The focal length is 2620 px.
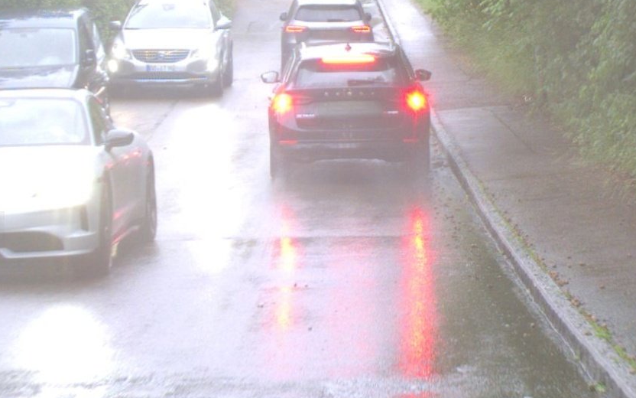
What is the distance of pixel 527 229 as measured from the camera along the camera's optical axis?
21.6 m

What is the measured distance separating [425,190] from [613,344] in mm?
12871

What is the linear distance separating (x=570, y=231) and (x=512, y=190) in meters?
4.53

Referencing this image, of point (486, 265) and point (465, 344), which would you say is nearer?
point (465, 344)

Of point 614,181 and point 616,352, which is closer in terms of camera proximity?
point 616,352

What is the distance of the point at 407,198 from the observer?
2627 centimetres

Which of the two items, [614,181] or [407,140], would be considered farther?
[407,140]

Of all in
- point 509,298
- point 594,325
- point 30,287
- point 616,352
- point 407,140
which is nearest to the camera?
point 616,352

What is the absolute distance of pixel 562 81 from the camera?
36.7 m

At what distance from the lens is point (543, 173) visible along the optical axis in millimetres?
26967

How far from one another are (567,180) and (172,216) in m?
5.59

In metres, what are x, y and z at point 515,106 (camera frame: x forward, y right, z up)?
(38.13, 2.88, 1.33)

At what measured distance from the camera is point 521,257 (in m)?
20.4

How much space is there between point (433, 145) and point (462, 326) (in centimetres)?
1147

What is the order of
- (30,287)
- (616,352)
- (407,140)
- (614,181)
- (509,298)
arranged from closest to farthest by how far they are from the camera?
(616,352), (509,298), (30,287), (614,181), (407,140)

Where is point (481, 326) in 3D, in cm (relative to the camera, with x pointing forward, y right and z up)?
(1581, 99, -76)

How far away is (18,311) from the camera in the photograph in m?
17.0

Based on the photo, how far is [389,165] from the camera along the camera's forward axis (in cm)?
2752

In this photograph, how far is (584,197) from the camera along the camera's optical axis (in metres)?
24.3

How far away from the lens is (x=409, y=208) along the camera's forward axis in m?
25.2

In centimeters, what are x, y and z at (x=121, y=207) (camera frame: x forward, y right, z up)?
(1930, -144, -6)

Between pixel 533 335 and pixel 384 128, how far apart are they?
1175cm

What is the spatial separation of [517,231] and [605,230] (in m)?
1.29
